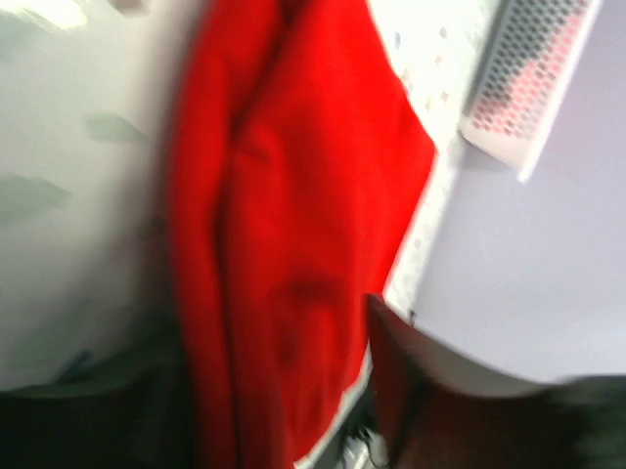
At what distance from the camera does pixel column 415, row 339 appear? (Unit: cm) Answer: 9.6 cm
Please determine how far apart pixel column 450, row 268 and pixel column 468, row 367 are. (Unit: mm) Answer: 763 mm
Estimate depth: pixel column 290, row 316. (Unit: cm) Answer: 14.9 cm
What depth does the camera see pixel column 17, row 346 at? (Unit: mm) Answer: 84 mm
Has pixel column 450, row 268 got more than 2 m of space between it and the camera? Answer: no
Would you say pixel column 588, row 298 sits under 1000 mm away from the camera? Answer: yes
